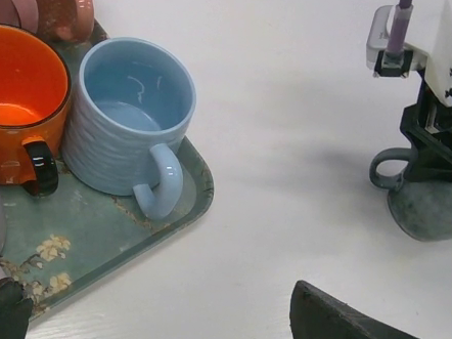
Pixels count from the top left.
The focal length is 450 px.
Suppose the gripper grabbed at its current spot and missed the grey mug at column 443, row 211; from the camera's view, was the miss to the left or right of the grey mug?
[a] left
[b] right
a
If the grey mug were shoved to the right across the picture, would it head toward the edge or the middle?
[a] the edge
[b] the middle
a
Say someone nudges the teal blossom-patterned tray at column 82, row 229 straight toward the middle of the picture. Would it slide left or right?
[a] left
[b] right
b
